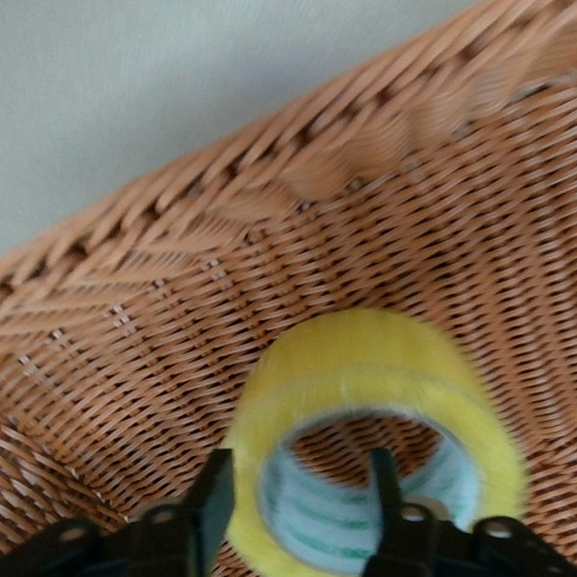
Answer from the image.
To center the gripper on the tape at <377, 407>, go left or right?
Right
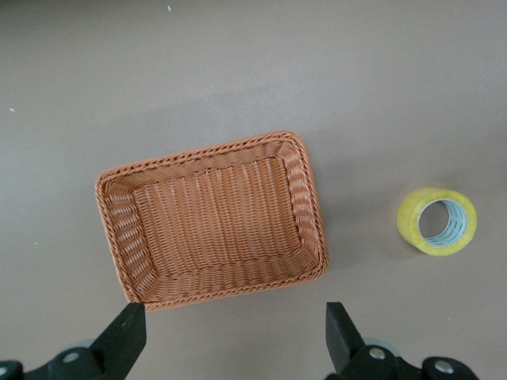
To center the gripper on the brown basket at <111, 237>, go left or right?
Left
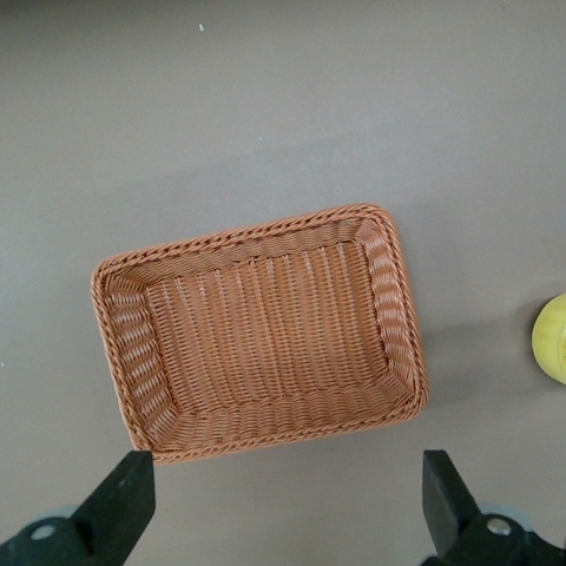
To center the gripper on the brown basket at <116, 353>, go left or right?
Left
